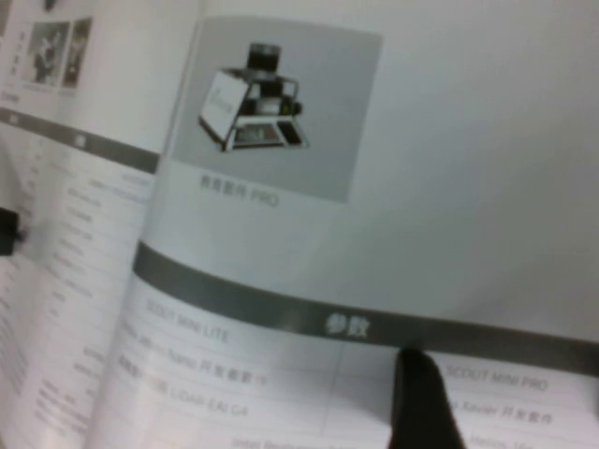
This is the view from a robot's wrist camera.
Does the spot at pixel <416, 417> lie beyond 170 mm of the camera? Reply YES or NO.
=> NO
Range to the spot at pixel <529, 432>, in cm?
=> 11.7 cm
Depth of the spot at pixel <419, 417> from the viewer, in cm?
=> 8.6 cm
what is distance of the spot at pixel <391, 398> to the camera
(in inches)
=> 4.7 in
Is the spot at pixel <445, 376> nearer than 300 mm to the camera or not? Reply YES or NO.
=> YES
